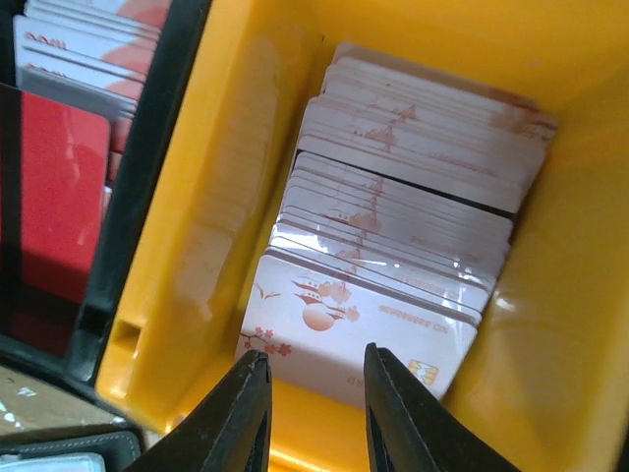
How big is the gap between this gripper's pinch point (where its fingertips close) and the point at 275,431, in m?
0.05

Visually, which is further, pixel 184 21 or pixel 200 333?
pixel 200 333

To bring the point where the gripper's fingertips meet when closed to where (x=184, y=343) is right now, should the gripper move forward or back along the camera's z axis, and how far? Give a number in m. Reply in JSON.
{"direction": "forward", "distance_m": 0.024}

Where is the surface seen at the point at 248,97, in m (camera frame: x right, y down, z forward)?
(-0.019, -0.038, 0.105)

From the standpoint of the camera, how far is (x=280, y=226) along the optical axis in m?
0.15

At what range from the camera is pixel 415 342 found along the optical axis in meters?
0.15

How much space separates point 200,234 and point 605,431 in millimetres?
107

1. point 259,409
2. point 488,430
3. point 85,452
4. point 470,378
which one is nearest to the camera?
point 259,409

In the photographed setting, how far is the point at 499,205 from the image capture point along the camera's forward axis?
14.2 centimetres

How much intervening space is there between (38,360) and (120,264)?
7.7 cm

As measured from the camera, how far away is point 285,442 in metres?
0.13

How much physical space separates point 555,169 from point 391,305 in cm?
7.4

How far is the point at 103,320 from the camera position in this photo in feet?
0.31

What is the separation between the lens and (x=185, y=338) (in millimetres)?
119

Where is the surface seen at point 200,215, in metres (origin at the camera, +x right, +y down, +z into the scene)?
(-0.030, -0.006, 0.100)

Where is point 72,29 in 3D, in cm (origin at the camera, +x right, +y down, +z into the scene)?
(-9.9, -8.4, 15.4)

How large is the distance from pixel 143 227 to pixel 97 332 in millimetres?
30

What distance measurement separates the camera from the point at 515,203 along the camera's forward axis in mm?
141

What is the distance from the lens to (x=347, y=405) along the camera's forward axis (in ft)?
0.53

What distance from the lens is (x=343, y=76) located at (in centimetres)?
14.6

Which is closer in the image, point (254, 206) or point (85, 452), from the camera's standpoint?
point (254, 206)

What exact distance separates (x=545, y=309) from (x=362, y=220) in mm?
67

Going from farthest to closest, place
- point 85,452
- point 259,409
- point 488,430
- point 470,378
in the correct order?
1. point 85,452
2. point 470,378
3. point 488,430
4. point 259,409

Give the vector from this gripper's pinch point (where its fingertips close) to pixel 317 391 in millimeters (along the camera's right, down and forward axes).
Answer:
(0, 32, 67)

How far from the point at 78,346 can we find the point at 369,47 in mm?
142

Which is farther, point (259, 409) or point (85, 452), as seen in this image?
point (85, 452)

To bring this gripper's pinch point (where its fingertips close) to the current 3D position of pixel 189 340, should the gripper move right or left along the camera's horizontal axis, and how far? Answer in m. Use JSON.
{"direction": "left", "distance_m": 0.041}
